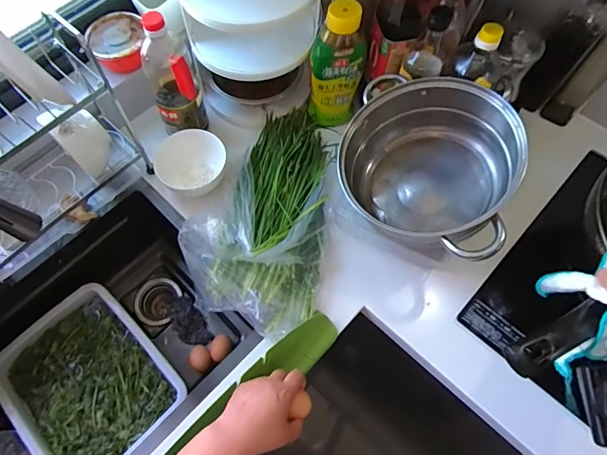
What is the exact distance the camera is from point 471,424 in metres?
1.259

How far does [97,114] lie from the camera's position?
2.344 feet

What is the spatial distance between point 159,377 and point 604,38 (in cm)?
94.7

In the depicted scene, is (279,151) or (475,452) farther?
(475,452)

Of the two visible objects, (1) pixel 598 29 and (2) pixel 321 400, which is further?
(2) pixel 321 400

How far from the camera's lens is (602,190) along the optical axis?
2.012 ft

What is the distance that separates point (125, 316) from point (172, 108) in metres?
0.420

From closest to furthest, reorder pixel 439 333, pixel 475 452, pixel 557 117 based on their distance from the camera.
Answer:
pixel 439 333 → pixel 557 117 → pixel 475 452

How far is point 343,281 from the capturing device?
68.2cm

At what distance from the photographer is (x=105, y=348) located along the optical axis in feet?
2.363

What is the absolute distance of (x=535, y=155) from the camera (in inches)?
32.40

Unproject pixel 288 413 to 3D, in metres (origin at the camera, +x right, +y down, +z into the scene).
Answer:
(-0.021, 0.243, 0.525)

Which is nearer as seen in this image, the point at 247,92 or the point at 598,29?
the point at 598,29

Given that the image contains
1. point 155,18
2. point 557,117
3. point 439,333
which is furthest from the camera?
point 557,117

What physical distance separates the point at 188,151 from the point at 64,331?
16.40 inches

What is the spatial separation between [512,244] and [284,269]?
39.5 centimetres

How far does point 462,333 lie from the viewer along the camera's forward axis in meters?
0.682

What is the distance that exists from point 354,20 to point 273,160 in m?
0.262

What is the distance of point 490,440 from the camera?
1.208 m

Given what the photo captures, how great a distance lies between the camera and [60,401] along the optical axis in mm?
678

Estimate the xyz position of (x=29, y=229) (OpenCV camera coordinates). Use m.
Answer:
(-0.323, 0.002, 0.447)

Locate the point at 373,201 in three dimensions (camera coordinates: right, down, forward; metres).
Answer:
(0.123, -0.046, 0.734)

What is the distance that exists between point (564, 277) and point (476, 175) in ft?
0.689
